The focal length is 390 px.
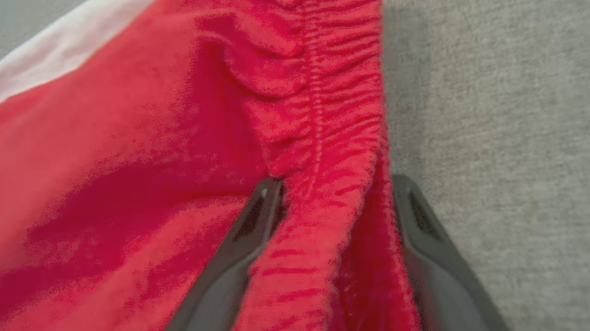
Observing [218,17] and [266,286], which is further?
[218,17]

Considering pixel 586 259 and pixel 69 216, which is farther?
pixel 69 216

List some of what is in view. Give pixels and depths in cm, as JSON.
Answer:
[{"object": "gathered waistband", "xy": [321, 55], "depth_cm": 9.6}]

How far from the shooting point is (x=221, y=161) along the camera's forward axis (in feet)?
0.352

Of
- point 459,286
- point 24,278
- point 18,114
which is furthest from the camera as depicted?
point 18,114

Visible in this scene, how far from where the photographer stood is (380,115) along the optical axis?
0.301 feet

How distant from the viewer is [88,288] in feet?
0.374

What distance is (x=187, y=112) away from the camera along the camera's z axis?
0.339 feet

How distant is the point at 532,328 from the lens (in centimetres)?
7.0

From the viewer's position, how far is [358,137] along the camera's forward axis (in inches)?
3.61

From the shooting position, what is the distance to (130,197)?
0.363ft

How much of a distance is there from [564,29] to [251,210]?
0.295ft

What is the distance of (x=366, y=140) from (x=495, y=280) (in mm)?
40

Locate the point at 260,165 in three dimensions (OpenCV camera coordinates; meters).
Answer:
(-0.009, 0.000, 0.107)

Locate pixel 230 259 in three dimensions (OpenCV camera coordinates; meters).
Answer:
(-0.013, 0.019, 0.082)

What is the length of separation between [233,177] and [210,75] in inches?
1.09

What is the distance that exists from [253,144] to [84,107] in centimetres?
5.2

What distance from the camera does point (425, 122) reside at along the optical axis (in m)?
0.097
